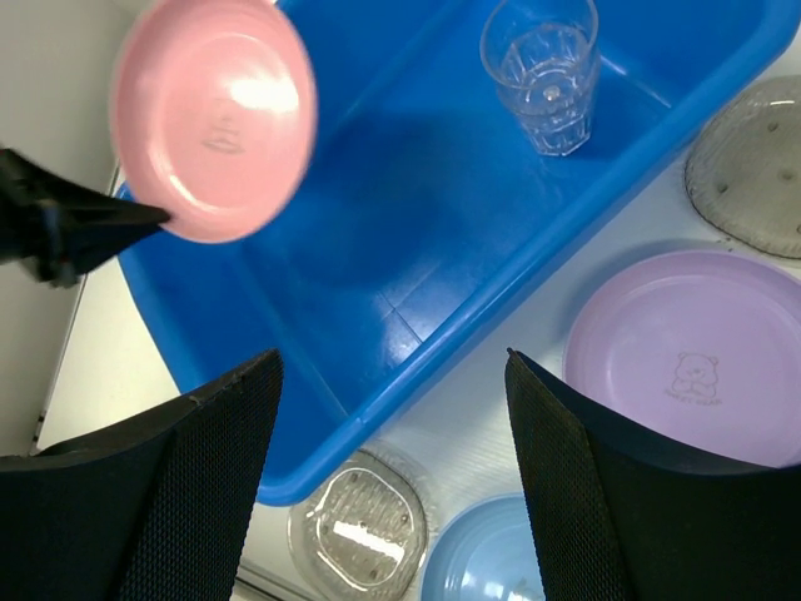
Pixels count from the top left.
To line the gripper up with the lavender plate at 688,357, it needs to move 0.227 m to the right.
In the photo, the speckled grey plate at 361,525 is found to the left of the gripper.
Measured from the fingertips, the blue plastic bin at 413,214 is 0.385 m away.
The approach depth from the fingertips to the speckled grey plate at 361,525 is about 0.056 m.
